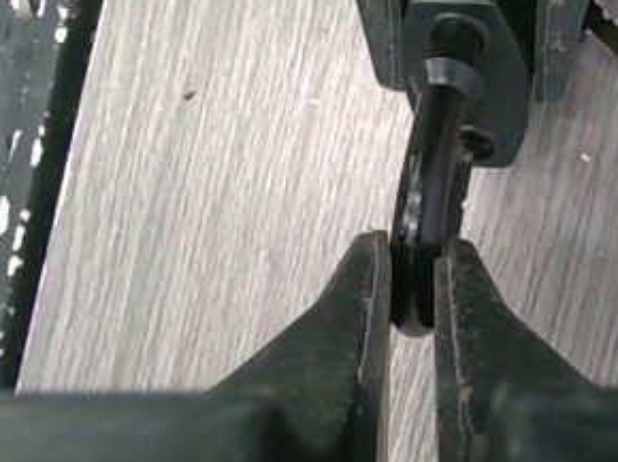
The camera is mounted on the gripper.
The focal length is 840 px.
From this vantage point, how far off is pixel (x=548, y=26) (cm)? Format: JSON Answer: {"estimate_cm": 15}
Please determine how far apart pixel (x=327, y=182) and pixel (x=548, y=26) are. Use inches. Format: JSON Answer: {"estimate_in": 4}
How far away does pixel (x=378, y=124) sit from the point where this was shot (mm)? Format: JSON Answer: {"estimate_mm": 223}
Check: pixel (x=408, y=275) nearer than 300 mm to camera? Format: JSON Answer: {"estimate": true}
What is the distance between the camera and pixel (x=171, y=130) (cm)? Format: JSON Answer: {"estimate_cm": 24}
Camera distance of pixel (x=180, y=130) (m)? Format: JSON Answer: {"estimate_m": 0.24}
